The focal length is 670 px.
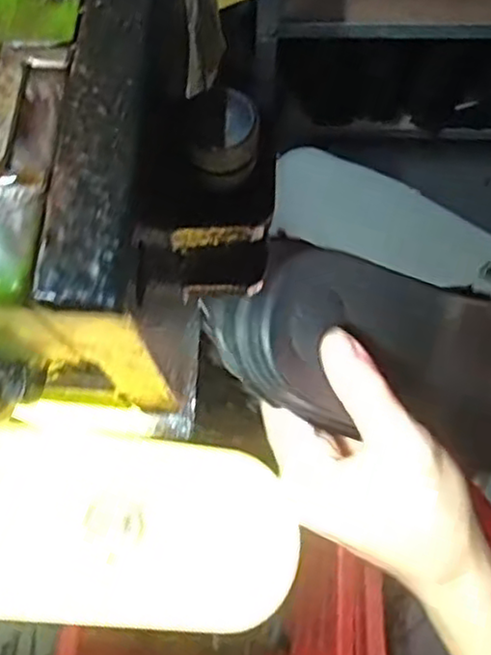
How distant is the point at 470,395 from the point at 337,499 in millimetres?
159

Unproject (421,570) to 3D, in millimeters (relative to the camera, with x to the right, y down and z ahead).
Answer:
(71, 96, 315)

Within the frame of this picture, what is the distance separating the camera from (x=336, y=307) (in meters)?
0.312

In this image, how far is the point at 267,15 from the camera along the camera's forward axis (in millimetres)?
864

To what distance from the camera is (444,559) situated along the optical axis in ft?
1.016

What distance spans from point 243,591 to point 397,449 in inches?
6.76

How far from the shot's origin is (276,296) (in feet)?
0.932

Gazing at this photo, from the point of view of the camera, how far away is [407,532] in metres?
0.307

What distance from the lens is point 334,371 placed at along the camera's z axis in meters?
0.300

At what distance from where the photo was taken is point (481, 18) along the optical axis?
0.948m

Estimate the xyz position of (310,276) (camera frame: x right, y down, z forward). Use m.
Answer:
(0.027, -0.024, 0.293)

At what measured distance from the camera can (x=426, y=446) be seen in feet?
0.989

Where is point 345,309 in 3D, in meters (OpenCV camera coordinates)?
(0.045, -0.011, 0.314)

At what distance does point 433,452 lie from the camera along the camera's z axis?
301 millimetres
